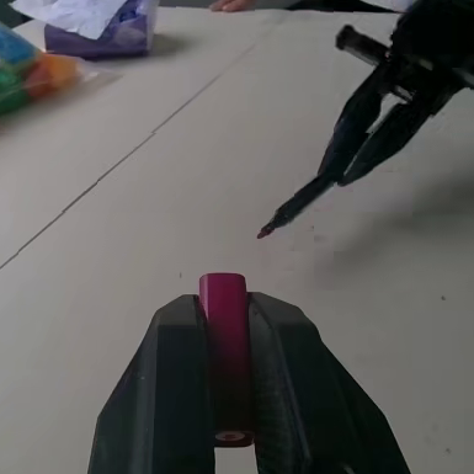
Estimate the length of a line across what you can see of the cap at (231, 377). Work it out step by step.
Physical size ~ 3.1 cm
Opposite edges: (220, 273), (239, 445)
Size in pixels = sqrt((239 - 220)**2 + (445 - 273)**2) = 173 px
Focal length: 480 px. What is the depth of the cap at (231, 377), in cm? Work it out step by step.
Distance from the camera = focal length * physical size / size in pixels = 480 * 3.1 / 173 = 8.6 cm
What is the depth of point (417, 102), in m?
0.240
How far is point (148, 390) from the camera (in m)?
0.067
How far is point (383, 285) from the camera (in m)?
0.235
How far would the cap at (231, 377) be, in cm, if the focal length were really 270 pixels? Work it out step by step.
Distance from the camera = focal length * physical size / size in pixels = 270 * 3.1 / 173 = 4.8 cm
